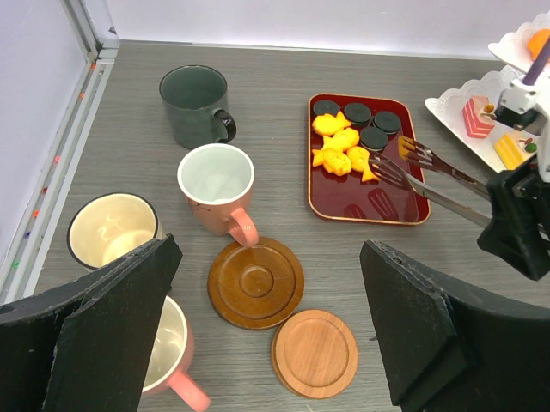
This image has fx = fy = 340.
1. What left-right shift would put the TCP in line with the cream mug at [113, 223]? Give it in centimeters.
Best guess: 17.8 cm to the left.
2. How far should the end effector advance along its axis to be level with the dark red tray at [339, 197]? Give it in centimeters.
About 23.2 cm.
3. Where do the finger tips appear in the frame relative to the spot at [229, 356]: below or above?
The finger tips appear above the spot at [229, 356] in the frame.
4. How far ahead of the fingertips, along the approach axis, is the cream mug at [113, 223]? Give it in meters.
About 0.148 m, forward only.
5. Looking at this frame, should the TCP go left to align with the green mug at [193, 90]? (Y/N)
Y.
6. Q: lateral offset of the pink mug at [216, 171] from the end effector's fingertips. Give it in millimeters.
Estimate: 66 mm to the left.
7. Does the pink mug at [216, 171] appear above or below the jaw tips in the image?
The pink mug at [216, 171] appears above the jaw tips in the image.
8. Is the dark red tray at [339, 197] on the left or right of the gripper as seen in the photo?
Hmm, right.
